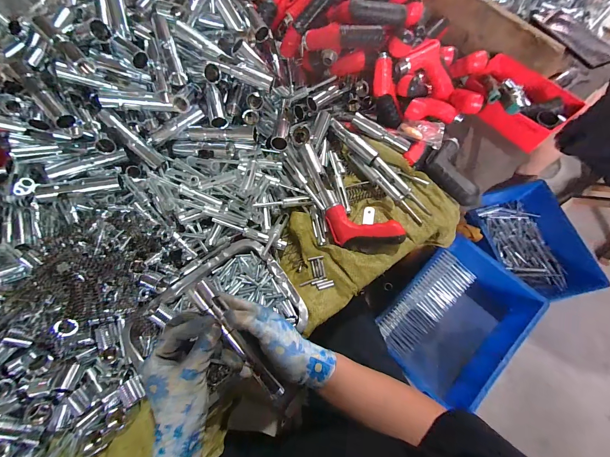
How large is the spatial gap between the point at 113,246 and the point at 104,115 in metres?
0.221

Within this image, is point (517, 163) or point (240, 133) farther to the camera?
point (517, 163)

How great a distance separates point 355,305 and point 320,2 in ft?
1.900

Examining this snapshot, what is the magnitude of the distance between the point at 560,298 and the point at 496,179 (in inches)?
29.08

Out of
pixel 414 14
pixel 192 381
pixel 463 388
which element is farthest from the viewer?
pixel 463 388

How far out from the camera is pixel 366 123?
52.7 cm

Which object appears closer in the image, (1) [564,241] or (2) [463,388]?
(2) [463,388]

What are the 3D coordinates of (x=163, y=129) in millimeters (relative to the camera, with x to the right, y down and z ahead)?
(-263, -185, 520)

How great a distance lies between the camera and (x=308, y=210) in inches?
20.25

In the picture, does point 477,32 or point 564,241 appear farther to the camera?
point 564,241

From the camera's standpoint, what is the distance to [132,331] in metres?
0.433

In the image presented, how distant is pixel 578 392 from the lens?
3.094ft

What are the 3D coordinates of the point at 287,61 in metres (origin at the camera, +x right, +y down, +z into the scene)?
(-0.034, -0.337, 0.563)

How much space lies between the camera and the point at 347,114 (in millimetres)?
570

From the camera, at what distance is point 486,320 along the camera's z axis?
2.819ft

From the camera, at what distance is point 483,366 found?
0.774m

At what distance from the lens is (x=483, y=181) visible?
0.545m

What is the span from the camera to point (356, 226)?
0.473 m

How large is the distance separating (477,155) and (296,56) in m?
0.409

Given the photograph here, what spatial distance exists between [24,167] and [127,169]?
146 millimetres

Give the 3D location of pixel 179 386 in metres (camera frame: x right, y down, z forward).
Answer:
(-0.131, 0.165, 0.291)

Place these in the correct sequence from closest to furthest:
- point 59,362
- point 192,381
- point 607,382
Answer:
point 192,381, point 59,362, point 607,382

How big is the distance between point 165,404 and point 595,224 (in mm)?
1582
